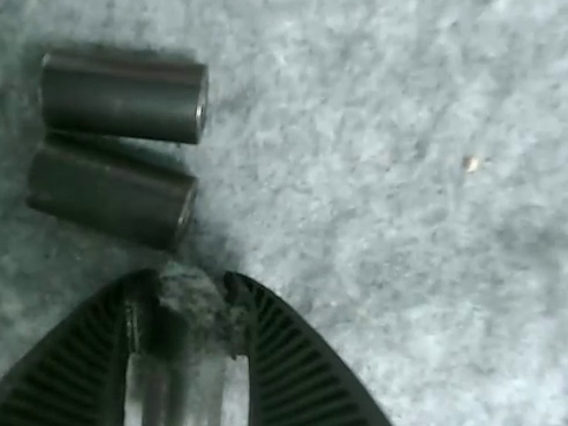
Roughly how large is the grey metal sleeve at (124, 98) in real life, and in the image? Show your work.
Actual size ≈ 3.3 cm
Opposite edges: (41, 92), (205, 104)
Size in the image = √((205 - 41)² + (104 - 92)²) = 164 px
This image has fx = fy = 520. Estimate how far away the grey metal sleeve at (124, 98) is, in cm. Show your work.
Distance from the camera = focal length · actual size / size in the image = 520 · 3.3 / 164 = 10.5 cm
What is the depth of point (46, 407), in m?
0.080
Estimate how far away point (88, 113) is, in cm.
10.6
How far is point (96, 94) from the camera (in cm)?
10.5
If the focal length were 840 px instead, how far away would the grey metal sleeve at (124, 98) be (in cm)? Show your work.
Distance from the camera = focal length · actual size / size in the image = 840 · 3.3 / 164 = 16.9 cm
